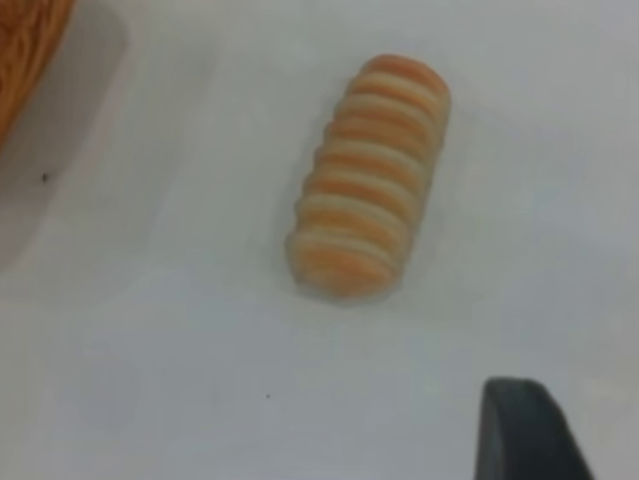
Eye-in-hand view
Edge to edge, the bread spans 2.5 inches.
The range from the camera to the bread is 18.4 inches.
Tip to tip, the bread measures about 5.6 inches.
